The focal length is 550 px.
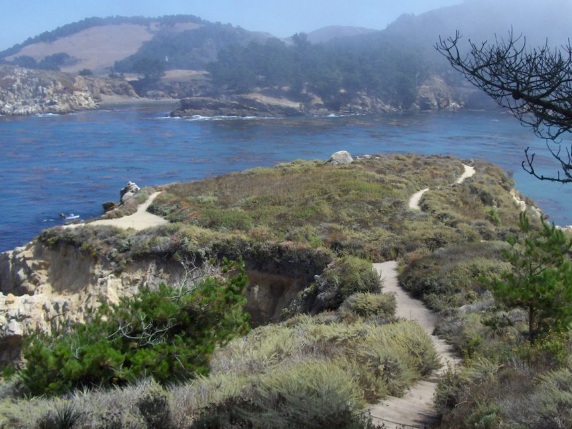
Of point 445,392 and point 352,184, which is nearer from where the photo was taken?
point 445,392

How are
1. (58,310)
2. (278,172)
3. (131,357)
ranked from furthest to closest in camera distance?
(278,172), (58,310), (131,357)

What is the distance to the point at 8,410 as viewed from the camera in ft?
19.7

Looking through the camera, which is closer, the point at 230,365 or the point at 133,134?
the point at 230,365

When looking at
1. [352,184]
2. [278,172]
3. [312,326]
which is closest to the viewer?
[312,326]

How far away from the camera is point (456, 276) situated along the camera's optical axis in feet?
40.7

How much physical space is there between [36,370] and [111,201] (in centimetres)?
2834

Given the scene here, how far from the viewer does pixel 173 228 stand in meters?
19.7

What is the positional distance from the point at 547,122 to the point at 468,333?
4.08 metres

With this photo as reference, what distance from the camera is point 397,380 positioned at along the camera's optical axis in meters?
6.76

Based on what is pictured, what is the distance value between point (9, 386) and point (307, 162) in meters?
27.8

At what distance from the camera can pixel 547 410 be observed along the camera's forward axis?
189 inches

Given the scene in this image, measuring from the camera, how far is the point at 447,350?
8.59 metres

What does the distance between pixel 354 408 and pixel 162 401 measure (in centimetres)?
194

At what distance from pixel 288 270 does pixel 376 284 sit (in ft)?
14.5

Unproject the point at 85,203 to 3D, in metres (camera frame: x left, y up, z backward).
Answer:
(12.54, 0.71, -34.48)

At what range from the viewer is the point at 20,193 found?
36946 millimetres

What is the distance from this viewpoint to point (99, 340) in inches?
295

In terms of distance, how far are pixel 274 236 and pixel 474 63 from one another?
506 inches

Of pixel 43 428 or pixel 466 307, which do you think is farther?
pixel 466 307

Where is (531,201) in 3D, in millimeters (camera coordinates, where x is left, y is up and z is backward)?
(-14235, 730, -31299)

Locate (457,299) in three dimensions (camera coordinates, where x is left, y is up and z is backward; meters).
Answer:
(-3.53, -1.74, -11.18)

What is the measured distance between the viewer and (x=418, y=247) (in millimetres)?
16459
